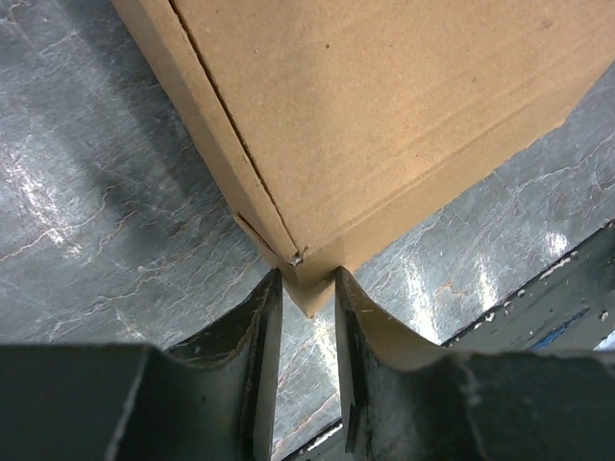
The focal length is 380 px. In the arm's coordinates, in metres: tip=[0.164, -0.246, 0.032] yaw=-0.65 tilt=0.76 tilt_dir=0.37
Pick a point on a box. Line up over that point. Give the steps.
Box: at (340, 119)
Going straight down, the gripper lands at: (307, 280)
Gap right in the picture ≈ -0.002 m
Gap up in the picture ≈ 0.060 m
Picture right, in the arm's axes = (cos(yaw), sin(yaw)) = (cos(-0.65), sin(-0.65)) = (0.796, -0.605)
Picture up, in the arm's axes = (-sin(yaw), cos(yaw)) = (0.605, 0.796)
Move = gap right × picture right + gap up × picture up = -0.002 × (0.796, -0.605) + 0.060 × (0.605, 0.796) = (0.035, 0.049) m
New position = tip + move = (0.164, -0.246) + (0.035, 0.049) = (0.199, -0.197) m
Distance to move = √(0.035² + 0.049²) = 0.060 m
Lined up before the move (within 0.02 m)? 0.060 ≥ 0.02, so no
